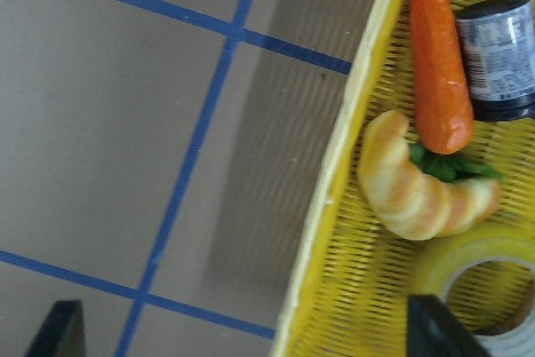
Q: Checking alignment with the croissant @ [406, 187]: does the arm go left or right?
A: Right
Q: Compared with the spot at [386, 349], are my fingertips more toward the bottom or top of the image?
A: Top
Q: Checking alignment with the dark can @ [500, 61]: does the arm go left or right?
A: Right
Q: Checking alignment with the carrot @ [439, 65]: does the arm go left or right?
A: Right
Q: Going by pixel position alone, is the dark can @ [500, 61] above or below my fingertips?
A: Above
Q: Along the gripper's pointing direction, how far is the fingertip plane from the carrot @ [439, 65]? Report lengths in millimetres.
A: 222 millimetres
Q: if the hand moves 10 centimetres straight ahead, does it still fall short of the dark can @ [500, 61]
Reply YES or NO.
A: YES
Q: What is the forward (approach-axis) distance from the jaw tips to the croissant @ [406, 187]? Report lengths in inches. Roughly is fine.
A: 9 inches
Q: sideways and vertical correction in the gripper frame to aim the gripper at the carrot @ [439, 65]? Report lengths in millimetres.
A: Right by 154 millimetres; up by 69 millimetres
